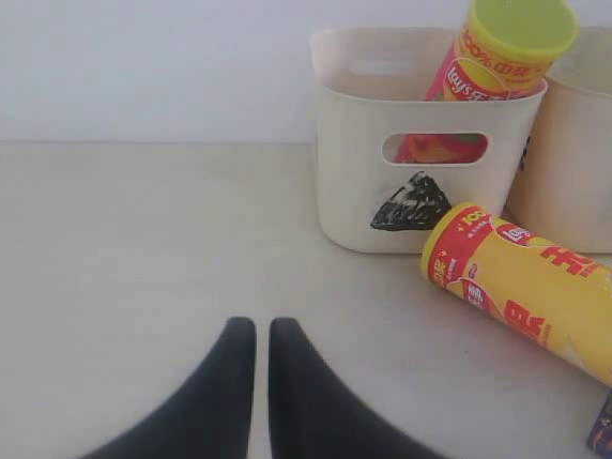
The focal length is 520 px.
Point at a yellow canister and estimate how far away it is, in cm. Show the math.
Position in the image: (529, 300)
Opposite edges: (512, 327), (560, 246)
Apparent size = √((560 - 512)² + (327 - 246)²) = 94 px
Actual size ≈ 6.3 cm
Depth = focal length × actual size / apparent size = 520 × 6.3 / 94 = 34.9 cm
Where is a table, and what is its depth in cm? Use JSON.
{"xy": [91, 268], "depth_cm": 46.1}
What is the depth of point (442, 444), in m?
0.314
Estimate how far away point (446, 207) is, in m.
0.436
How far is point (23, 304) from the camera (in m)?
0.421
